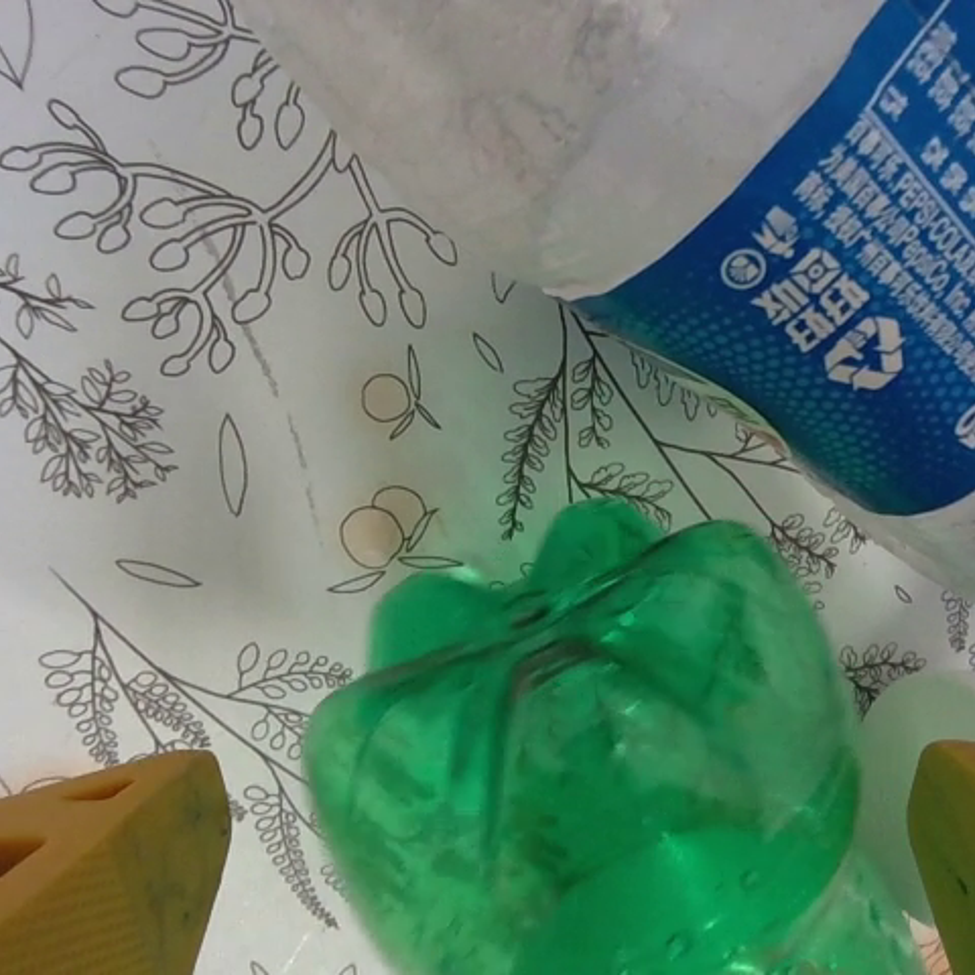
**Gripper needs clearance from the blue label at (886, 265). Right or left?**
left

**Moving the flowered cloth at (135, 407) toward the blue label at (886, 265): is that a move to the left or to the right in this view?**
right

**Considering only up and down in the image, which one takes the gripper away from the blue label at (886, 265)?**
down

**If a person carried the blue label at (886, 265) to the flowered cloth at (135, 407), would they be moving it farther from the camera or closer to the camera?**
farther

